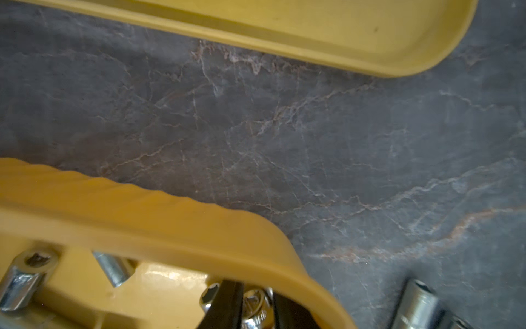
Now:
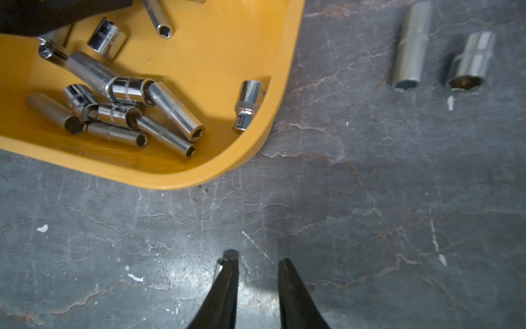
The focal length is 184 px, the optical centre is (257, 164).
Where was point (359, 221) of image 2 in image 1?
out of view
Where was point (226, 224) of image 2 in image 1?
out of view
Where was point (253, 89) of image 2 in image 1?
out of view
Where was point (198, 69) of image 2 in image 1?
[184, 313]
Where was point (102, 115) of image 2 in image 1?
out of view
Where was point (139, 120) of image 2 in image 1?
out of view
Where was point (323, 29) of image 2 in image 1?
[330, 274]
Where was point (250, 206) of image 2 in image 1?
out of view
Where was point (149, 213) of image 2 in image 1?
out of view
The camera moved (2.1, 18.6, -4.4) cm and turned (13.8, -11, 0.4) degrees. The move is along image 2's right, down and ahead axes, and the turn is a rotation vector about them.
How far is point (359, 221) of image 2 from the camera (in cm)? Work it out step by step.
In image 1: out of view, so can't triangulate
Depth by eye: about 11.8 cm
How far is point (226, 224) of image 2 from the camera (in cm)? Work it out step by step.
In image 1: out of view, so can't triangulate
Depth by eye: about 13.2 cm
